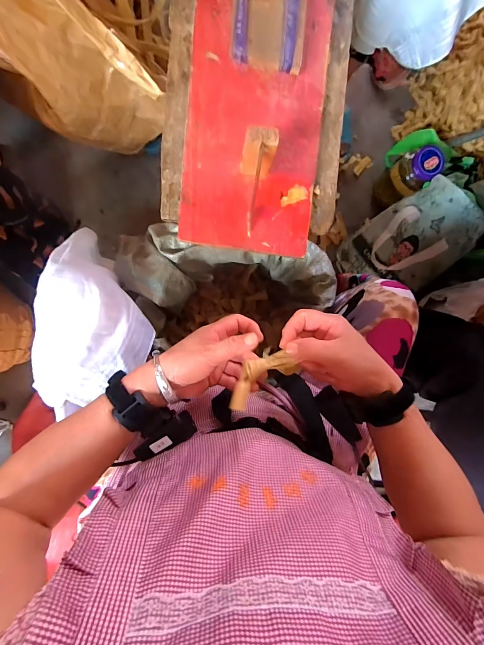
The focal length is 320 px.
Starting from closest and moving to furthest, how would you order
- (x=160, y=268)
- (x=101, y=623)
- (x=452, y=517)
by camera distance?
(x=101, y=623) < (x=452, y=517) < (x=160, y=268)

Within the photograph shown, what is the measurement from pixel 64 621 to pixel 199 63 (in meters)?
0.541

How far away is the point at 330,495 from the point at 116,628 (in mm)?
187

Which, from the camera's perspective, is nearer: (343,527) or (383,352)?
(343,527)

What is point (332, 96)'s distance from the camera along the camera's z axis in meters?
0.446

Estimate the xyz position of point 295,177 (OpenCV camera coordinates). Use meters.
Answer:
(0.069, -0.187, 0.432)

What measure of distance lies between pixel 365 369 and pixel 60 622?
0.959 ft

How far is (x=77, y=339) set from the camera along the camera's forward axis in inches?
15.33

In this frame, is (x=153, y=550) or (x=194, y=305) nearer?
(x=153, y=550)

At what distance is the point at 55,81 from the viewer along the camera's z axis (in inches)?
22.64

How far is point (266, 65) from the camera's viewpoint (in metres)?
0.416

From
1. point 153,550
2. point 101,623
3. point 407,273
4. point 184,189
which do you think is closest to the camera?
point 101,623

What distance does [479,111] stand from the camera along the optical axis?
0.875 m

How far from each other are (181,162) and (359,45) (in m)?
0.448

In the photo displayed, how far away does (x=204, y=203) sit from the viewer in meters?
0.420

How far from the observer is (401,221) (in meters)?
0.731

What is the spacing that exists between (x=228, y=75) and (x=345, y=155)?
56.1 centimetres

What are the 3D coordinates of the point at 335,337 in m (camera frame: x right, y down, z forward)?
(0.097, 0.017, 0.331)

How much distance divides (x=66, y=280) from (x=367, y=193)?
0.816 m

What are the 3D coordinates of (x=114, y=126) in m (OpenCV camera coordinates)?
(-0.263, -0.398, 0.693)

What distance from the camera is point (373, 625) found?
0.180m

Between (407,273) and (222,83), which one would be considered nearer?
(222,83)

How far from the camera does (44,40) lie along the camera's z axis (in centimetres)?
53.9
